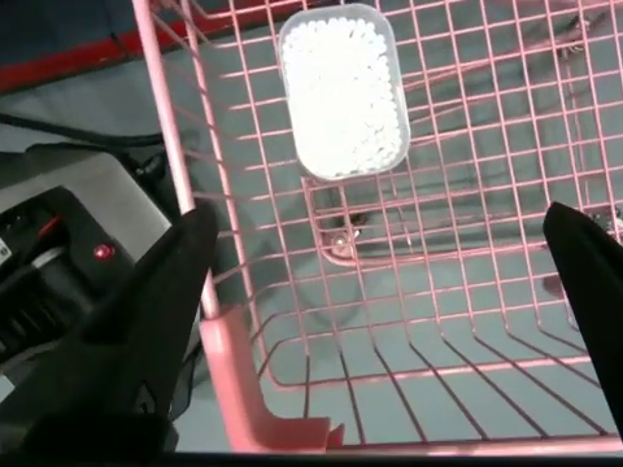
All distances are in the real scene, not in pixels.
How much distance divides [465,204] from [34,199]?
0.790 meters

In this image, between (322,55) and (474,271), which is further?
(474,271)

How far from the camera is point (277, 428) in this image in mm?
216

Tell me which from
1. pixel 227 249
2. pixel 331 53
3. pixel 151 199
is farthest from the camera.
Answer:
pixel 227 249

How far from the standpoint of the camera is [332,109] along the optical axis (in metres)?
0.228

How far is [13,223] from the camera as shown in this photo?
30.74 inches

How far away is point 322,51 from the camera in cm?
22.5

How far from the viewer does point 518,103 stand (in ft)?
2.675

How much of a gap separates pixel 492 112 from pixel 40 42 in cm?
90.0

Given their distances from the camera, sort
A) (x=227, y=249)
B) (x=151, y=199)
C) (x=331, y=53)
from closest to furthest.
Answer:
1. (x=331, y=53)
2. (x=151, y=199)
3. (x=227, y=249)

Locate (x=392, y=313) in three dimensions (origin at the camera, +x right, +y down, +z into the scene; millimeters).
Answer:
(171, 171, 894)

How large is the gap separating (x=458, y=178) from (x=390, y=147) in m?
0.677

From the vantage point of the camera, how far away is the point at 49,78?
36.47 inches

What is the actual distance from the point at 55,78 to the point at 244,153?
1.406ft

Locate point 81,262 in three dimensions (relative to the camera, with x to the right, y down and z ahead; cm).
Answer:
(-39.7, 5.1, 75.8)

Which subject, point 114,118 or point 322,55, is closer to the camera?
point 322,55

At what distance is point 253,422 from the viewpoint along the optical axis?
21.0 centimetres

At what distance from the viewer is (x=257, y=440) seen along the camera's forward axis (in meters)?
0.206

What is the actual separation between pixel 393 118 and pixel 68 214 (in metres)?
0.692

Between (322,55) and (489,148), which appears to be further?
(489,148)

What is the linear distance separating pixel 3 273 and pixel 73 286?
0.438 ft

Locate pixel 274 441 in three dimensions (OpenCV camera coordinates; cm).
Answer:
(-1.8, 10.2, 20.7)

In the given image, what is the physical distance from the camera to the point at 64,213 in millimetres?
748
